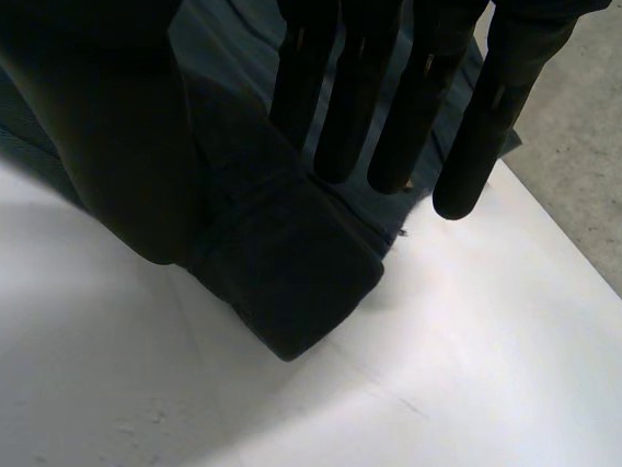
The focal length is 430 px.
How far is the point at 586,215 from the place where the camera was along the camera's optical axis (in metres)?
0.516

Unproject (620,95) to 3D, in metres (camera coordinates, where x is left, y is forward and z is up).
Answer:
(-0.355, 0.496, 0.158)

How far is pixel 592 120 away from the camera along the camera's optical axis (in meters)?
0.513

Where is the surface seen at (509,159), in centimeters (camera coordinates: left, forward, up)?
(-26.7, 58.1, 9.9)

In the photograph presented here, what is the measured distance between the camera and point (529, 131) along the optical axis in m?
0.563

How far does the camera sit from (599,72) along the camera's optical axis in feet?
1.670

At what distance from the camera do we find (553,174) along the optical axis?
0.543 meters

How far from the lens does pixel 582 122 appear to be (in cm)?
52.1

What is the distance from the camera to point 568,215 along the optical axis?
0.530 meters

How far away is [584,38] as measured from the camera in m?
0.520

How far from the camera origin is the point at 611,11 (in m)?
0.501
